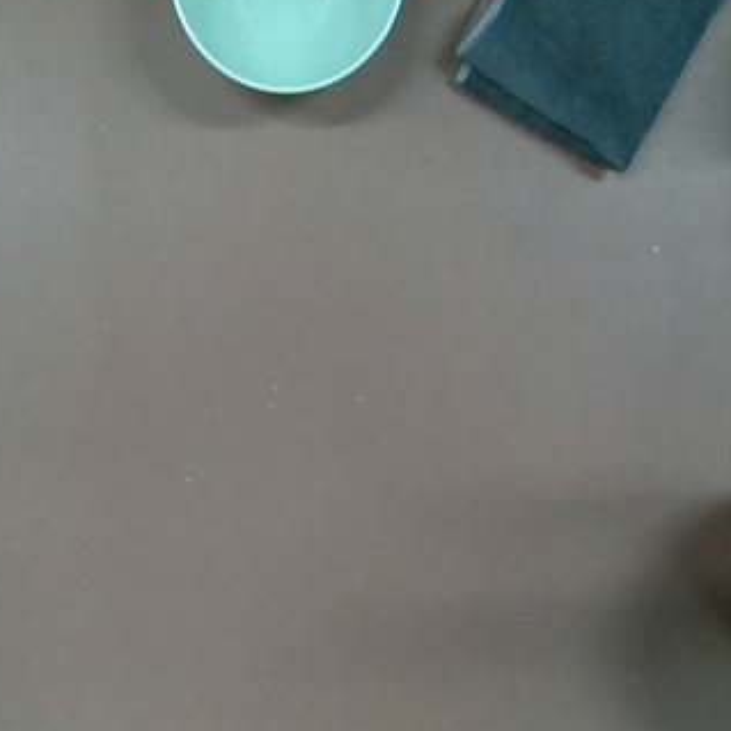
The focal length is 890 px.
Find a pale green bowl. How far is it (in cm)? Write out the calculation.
Pixel: (287, 10)
Endpoints: (177, 12), (397, 12)
Span in pixels = 397 - 177 = 220 px
Real span ≈ 11.4 cm
Distance = focal length · real span / span in pixels = 890 · 11.4 / 220 = 46.1 cm
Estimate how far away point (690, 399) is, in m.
0.545
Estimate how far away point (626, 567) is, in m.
0.569
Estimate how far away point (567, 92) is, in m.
0.487
